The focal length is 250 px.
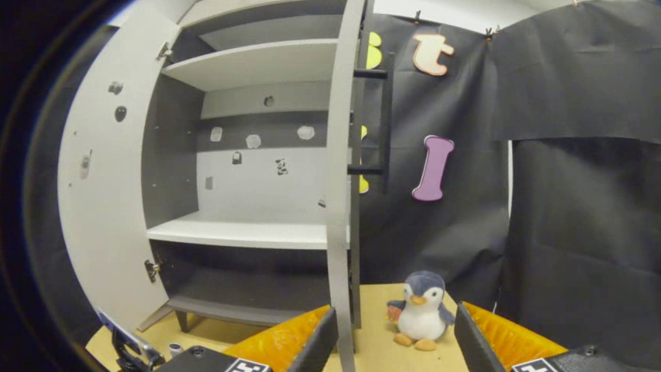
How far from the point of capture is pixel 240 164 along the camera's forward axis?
1.987 feet

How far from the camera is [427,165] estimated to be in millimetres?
857

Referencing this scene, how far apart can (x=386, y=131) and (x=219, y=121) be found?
566mm

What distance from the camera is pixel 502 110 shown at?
29.99 inches

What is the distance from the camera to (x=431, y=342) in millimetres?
448

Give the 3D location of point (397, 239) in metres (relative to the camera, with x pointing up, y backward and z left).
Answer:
(-0.230, -0.886, -0.252)

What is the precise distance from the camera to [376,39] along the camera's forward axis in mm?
847

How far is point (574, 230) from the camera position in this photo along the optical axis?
1.426ft

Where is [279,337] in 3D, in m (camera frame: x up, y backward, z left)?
(-0.085, -0.103, 0.032)

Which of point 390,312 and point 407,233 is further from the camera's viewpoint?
point 407,233

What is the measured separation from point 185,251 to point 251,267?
0.723ft

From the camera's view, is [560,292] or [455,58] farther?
[455,58]

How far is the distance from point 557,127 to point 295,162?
2.549 feet

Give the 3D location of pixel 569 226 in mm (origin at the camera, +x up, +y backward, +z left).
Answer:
(-118, -456, -688)

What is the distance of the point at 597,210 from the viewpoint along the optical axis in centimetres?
36.4

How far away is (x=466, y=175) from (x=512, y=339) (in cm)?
90.6

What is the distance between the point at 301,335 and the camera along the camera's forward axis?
10.8 cm

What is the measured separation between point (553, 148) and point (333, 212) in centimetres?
79.2

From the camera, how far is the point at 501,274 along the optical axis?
830mm

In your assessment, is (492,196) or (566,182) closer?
(566,182)

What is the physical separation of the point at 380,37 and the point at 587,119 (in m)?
0.85
